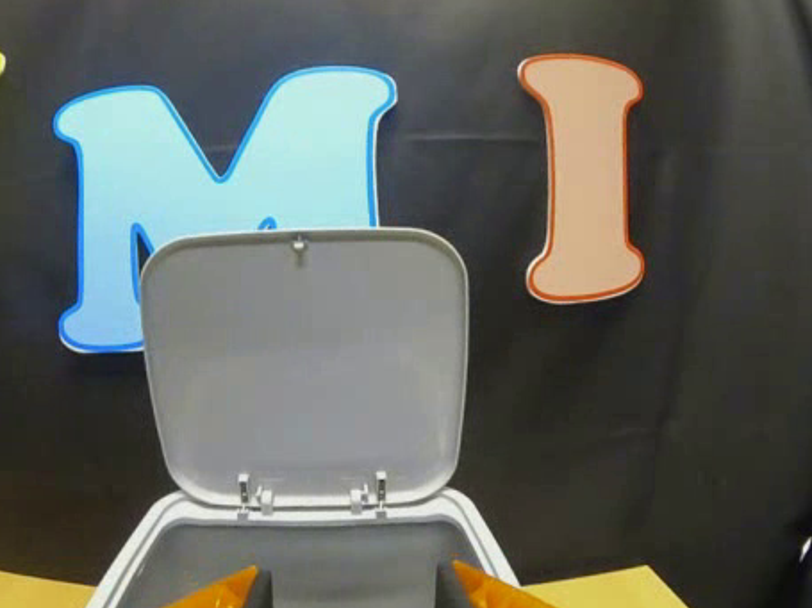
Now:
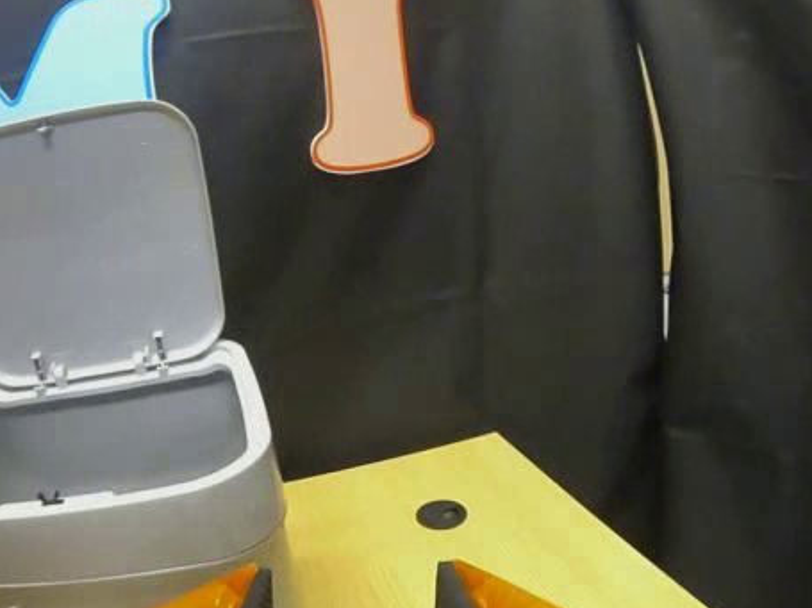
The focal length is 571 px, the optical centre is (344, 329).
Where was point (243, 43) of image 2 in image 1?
[470, 149]
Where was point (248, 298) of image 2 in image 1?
hidden
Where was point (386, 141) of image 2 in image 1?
[600, 271]
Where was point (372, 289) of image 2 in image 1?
[564, 418]
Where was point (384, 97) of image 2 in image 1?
[603, 222]
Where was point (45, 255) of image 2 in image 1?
[274, 380]
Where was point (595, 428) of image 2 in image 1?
[742, 567]
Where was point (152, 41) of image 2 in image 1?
[376, 134]
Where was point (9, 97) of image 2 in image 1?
[218, 171]
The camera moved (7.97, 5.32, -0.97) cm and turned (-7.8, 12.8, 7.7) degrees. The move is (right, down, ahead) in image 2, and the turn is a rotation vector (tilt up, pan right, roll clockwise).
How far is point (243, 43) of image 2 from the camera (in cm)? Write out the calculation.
In image 1: (470, 149)
Lens distortion: too large to triangulate
Depth ~ 50.8 cm
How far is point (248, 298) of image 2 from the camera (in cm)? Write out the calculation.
In image 1: hidden, so can't triangulate
Depth ~ 59.9 cm
